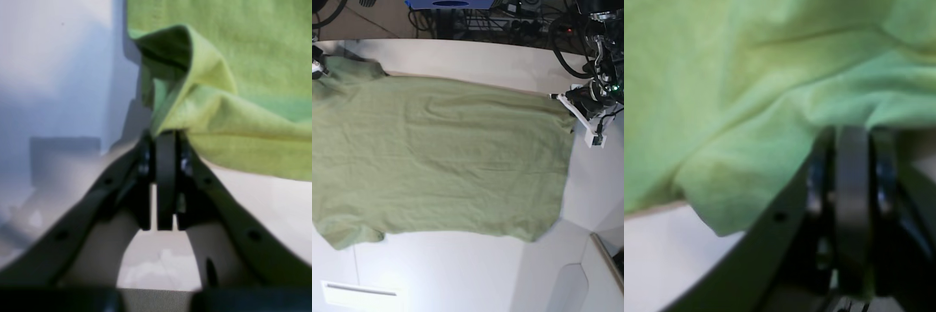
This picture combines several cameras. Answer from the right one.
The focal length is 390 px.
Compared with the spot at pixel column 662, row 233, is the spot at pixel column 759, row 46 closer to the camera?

Yes

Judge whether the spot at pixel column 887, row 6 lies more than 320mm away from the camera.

No

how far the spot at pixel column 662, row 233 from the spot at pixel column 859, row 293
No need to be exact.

167mm

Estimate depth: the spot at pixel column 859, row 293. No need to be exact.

94mm

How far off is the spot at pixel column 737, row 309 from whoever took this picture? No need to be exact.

63mm

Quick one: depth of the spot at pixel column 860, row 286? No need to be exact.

93mm

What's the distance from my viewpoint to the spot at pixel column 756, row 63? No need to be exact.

165mm

